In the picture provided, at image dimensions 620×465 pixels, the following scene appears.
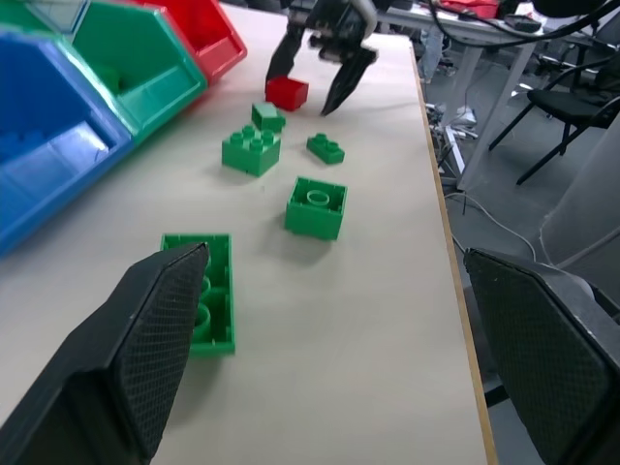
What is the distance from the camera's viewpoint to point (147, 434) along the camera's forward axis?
0.216ft

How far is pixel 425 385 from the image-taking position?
0.526 ft

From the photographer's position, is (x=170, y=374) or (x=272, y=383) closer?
(x=170, y=374)

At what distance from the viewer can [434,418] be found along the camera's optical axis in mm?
149

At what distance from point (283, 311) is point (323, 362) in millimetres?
31

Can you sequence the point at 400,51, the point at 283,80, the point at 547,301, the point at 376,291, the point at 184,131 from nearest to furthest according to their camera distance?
1. the point at 547,301
2. the point at 376,291
3. the point at 184,131
4. the point at 283,80
5. the point at 400,51

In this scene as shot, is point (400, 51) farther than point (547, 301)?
Yes

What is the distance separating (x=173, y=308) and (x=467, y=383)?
0.452ft

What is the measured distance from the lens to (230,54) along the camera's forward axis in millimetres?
367

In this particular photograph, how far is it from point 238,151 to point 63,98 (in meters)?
0.103

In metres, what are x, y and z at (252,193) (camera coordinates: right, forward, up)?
(-0.037, 0.250, 0.026)

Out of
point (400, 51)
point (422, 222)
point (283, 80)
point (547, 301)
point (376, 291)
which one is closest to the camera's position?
point (547, 301)

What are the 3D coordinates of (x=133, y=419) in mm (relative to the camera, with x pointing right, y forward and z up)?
(-28, 61, -30)

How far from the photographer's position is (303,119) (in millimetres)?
349

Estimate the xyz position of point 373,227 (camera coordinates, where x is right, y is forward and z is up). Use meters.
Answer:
(0.040, 0.238, 0.004)

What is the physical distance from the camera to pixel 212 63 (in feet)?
1.079

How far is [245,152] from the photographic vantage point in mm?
258

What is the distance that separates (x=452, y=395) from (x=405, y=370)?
21mm

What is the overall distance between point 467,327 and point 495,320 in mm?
111

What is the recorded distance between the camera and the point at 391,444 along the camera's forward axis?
13.8 centimetres

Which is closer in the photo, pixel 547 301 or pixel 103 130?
pixel 547 301

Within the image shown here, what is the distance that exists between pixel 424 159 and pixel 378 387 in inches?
8.62

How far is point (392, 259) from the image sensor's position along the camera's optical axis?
0.218 metres
